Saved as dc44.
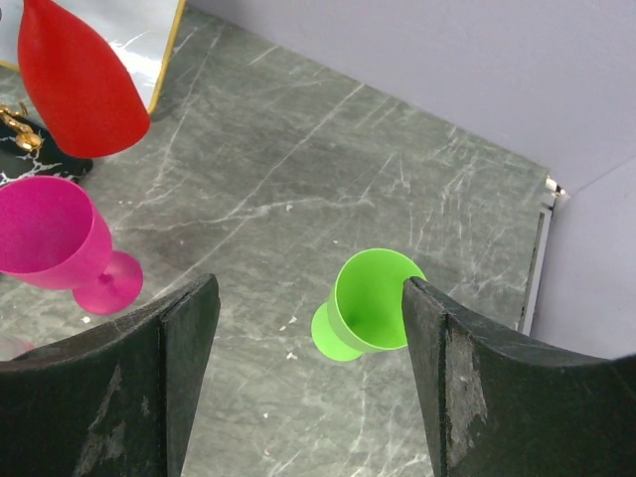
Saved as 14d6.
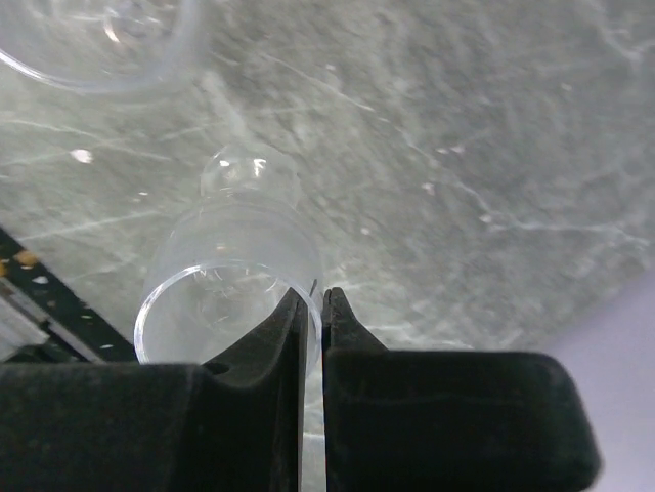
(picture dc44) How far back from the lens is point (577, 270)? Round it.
51 cm
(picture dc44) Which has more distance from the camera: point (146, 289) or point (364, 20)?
Point (364, 20)
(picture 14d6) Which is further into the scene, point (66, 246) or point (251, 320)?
Point (66, 246)
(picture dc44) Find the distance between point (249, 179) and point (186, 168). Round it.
8 cm
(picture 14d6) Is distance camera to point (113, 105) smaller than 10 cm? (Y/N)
N
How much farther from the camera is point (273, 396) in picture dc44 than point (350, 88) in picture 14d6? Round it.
13 cm
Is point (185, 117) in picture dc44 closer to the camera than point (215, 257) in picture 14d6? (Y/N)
N
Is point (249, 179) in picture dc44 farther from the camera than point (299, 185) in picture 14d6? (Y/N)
Y
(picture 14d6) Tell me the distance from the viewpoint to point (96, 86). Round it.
25 cm
